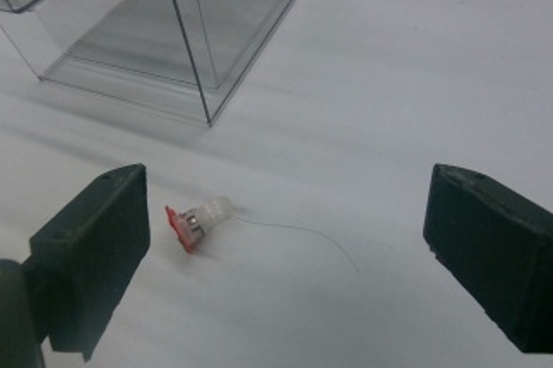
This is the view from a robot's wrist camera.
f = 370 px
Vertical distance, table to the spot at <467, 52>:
0.0 cm
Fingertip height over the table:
7.6 cm
